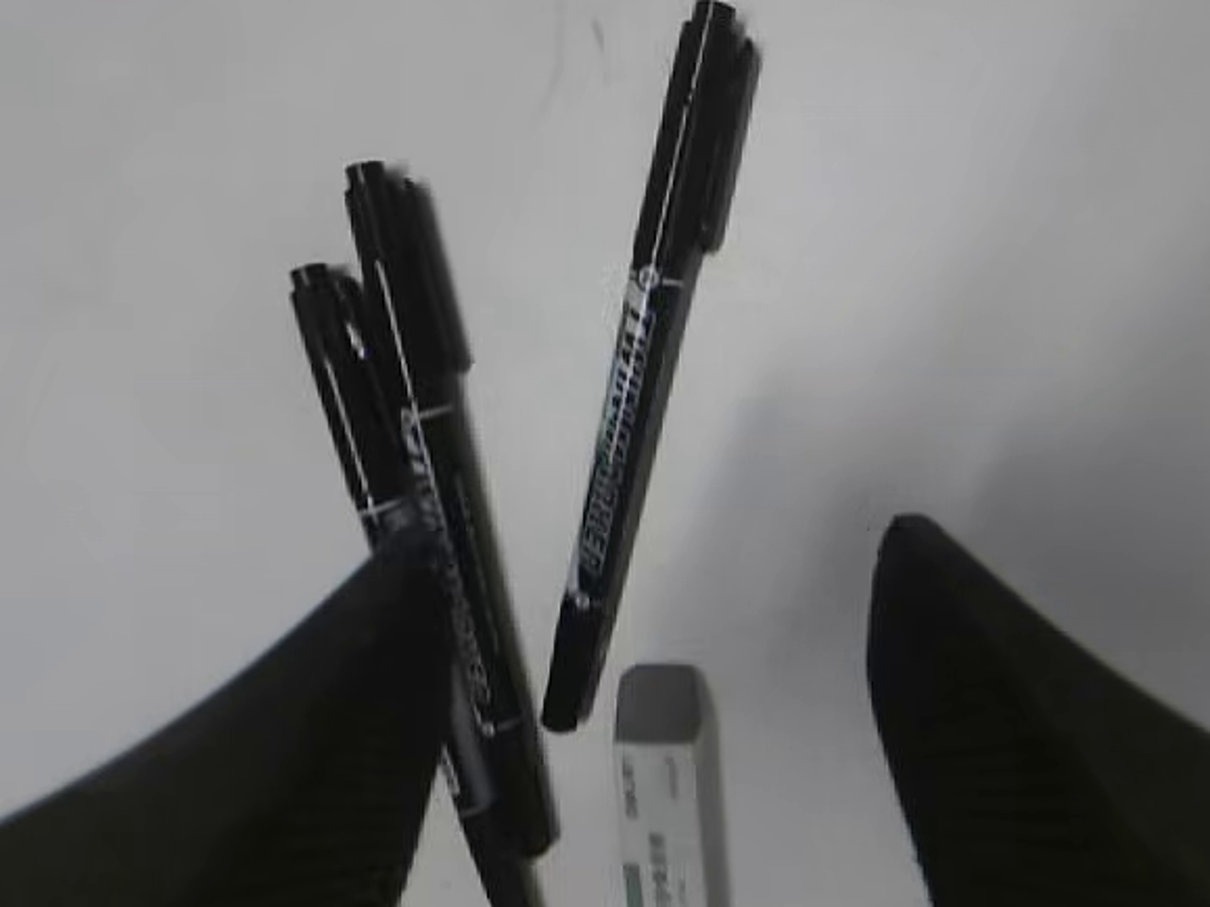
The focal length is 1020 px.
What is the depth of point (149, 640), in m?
0.223
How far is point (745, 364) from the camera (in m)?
0.188
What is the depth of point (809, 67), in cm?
18.1
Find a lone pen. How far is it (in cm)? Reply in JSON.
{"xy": [638, 362], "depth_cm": 18.4}
